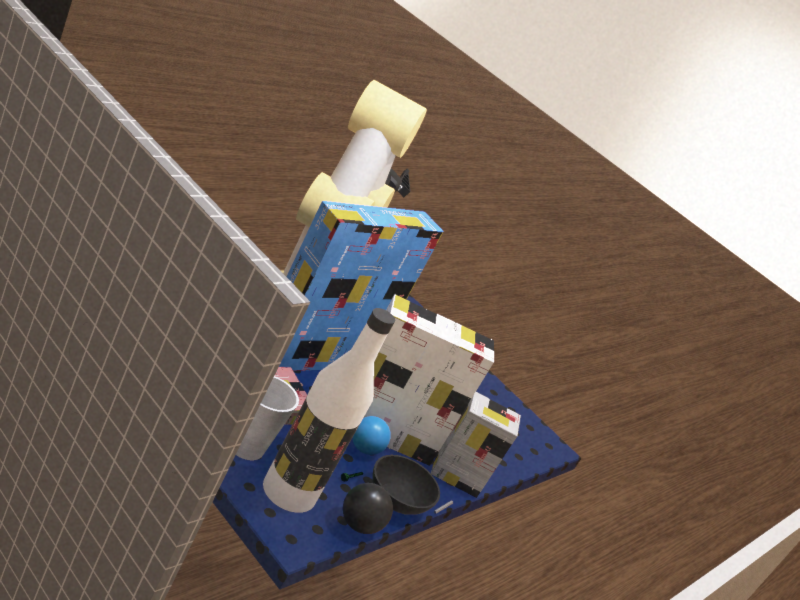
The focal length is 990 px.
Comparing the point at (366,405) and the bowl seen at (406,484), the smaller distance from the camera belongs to the point at (366,405).
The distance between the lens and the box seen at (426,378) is 1.44 metres.
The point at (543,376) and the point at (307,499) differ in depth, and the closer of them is the point at (307,499).
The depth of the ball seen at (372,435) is 1.43 metres.
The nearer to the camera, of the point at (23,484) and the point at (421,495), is the point at (23,484).
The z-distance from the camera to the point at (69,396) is 1.05 metres.
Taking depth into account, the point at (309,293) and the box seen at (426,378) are 0.21 metres apart.
